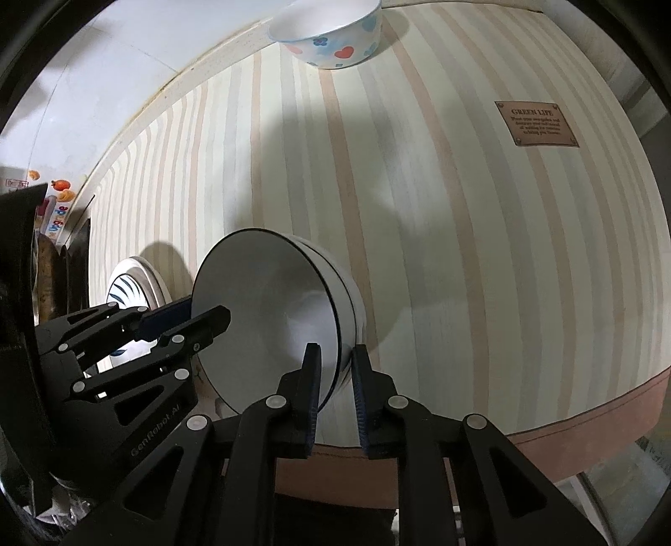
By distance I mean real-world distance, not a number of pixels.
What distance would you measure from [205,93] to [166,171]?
12.6cm

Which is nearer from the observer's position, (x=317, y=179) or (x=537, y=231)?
(x=537, y=231)

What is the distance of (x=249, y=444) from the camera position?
55 millimetres

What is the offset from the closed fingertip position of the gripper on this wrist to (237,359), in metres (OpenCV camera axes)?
(-0.070, 0.017, 0.034)

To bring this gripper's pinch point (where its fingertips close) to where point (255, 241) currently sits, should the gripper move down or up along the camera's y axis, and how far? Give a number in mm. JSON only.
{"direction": "up", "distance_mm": 62}

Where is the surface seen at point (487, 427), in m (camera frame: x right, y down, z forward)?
(0.046, 0.044, 0.059)

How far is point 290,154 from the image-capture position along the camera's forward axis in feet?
0.690

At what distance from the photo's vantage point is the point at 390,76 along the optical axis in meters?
0.177

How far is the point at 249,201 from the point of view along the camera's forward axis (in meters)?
0.225

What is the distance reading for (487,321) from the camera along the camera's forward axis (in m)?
0.165

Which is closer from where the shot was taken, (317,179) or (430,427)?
(430,427)

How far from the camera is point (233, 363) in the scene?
160 mm

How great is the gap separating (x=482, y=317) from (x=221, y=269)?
18.7cm

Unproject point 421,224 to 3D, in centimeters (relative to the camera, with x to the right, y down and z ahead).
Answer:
(6.3, -4.4, 17.9)

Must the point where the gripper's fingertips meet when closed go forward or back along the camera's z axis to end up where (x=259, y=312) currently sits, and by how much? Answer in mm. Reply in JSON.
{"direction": "forward", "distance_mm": 46}

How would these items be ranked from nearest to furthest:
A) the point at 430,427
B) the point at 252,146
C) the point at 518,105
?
the point at 430,427, the point at 518,105, the point at 252,146

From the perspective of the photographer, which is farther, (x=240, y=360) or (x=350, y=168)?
(x=350, y=168)

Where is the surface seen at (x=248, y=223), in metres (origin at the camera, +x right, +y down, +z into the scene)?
(-0.083, -0.056, 0.225)

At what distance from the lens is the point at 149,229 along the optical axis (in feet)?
0.906

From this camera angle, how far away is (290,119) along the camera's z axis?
0.209 metres

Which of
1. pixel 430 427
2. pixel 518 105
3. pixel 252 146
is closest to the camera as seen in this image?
pixel 430 427

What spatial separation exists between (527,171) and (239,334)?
0.255 metres

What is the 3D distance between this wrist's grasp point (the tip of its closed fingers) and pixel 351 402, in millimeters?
97

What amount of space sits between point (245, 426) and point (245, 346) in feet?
0.372

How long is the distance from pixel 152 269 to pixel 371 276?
0.246 m

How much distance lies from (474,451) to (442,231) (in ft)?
0.508

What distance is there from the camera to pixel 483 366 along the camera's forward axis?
0.167 metres
